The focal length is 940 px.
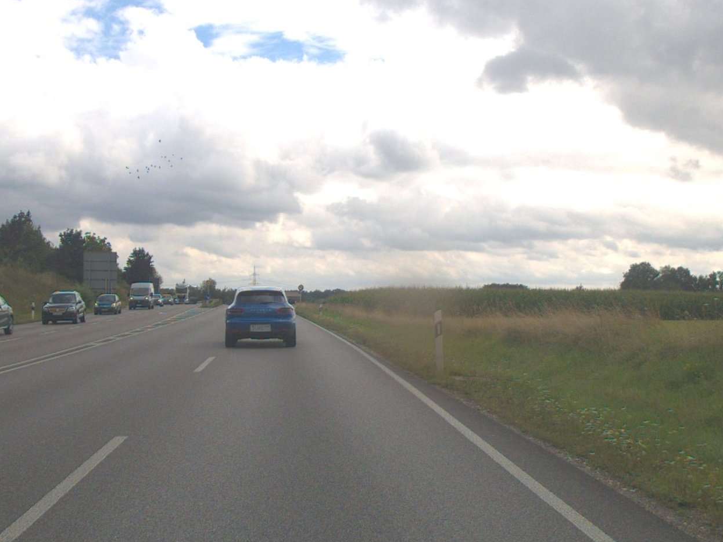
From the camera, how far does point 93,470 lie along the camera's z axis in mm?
7653

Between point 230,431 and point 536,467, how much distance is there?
11.0 feet

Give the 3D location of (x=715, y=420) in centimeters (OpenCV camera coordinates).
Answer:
(392, 158, 1060)

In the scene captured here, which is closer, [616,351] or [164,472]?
[164,472]

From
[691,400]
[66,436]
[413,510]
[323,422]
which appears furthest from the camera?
[691,400]

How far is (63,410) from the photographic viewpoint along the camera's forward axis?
11.6m

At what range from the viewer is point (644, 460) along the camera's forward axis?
26.4 ft

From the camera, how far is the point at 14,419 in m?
10.9

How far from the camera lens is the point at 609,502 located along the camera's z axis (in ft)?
21.7

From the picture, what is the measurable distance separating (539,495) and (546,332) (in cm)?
1488

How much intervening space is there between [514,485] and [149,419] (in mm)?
5042

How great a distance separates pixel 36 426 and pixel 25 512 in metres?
4.21

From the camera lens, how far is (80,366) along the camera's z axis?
18954 mm

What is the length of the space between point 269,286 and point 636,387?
1307 centimetres

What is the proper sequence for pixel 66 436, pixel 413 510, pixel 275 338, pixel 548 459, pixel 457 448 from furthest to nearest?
pixel 275 338 > pixel 66 436 > pixel 457 448 > pixel 548 459 > pixel 413 510

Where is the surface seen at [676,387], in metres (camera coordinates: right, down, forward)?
(4.21, 1.49, 12.81)

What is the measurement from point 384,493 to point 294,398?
5.91 meters

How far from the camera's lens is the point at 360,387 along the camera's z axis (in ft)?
46.3

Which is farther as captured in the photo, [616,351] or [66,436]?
[616,351]

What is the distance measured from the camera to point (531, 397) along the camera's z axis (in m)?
13.6

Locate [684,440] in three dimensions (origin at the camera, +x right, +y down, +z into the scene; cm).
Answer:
(316, 158, 933)

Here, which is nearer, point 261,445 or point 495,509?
point 495,509

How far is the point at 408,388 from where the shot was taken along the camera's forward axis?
1386 centimetres
